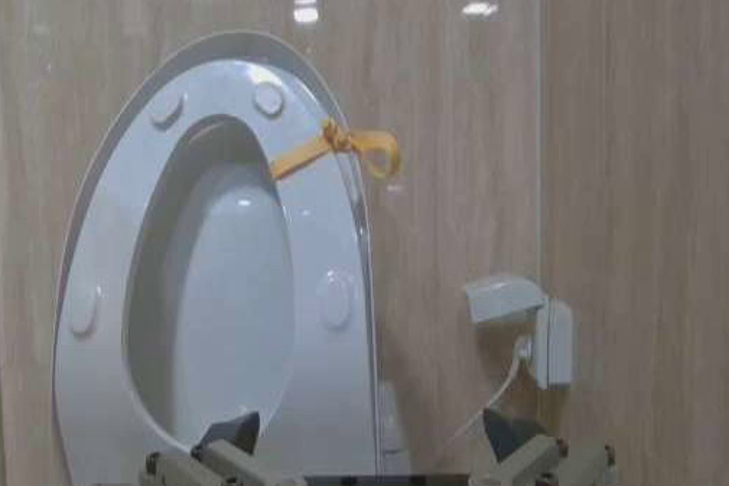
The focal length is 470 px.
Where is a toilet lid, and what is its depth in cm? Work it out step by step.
Position in the image: (214, 281)
Edges: (61, 276), (367, 247)
Apparent size = √((367 - 61)² + (276 - 247)²) = 307 px
Actual size ≈ 34.5 cm
Distance from the camera = focal length · actual size / apparent size = 470 · 34.5 / 307 = 52.8 cm
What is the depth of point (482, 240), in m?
0.797
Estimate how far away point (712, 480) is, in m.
0.397
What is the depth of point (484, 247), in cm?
79.7
